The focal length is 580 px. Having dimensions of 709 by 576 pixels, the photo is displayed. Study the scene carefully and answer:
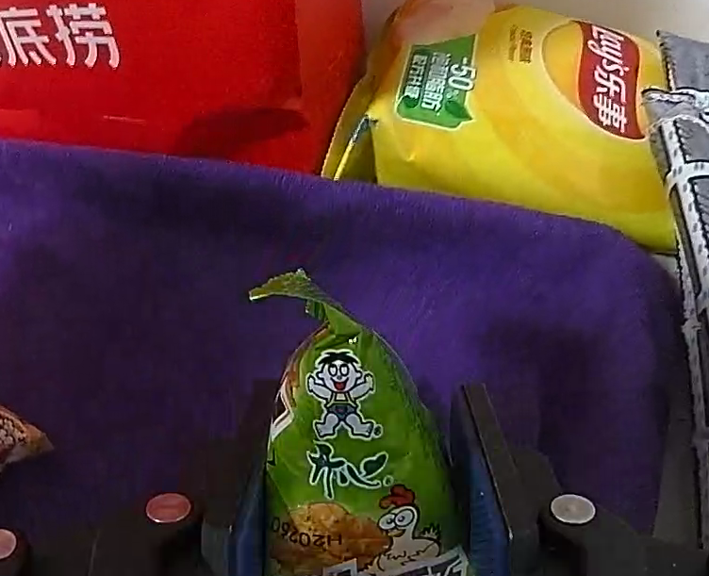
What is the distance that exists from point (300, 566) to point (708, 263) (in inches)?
5.37

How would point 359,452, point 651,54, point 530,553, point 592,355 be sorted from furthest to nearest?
point 651,54 → point 592,355 → point 359,452 → point 530,553

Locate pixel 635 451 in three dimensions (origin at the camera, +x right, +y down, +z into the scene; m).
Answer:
(0.079, 0.047, 0.146)

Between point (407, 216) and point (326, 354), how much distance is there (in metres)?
0.111

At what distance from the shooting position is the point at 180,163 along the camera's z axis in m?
0.209

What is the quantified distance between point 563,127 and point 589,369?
3.68 inches

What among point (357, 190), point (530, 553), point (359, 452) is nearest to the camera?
point (530, 553)

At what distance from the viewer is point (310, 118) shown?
0.200 meters

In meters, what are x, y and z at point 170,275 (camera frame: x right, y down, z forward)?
(-0.072, -0.004, 0.219)

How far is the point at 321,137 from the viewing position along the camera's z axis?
212mm

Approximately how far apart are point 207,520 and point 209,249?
158 mm

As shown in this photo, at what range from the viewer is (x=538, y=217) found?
0.190 meters

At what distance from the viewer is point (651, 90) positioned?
0.182 meters

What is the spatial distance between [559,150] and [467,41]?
6.0 centimetres

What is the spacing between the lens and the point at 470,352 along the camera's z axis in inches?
7.56

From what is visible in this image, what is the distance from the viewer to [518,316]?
7.47 inches

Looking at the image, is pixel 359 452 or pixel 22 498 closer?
pixel 359 452

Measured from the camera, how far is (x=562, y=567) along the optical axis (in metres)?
0.070

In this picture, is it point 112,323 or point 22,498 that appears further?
point 112,323

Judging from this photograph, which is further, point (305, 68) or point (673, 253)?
point (673, 253)

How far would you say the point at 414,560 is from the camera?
0.296 feet

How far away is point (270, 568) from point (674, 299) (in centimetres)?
16.2

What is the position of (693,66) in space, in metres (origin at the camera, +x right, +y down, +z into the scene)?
(0.139, -0.089, 0.196)
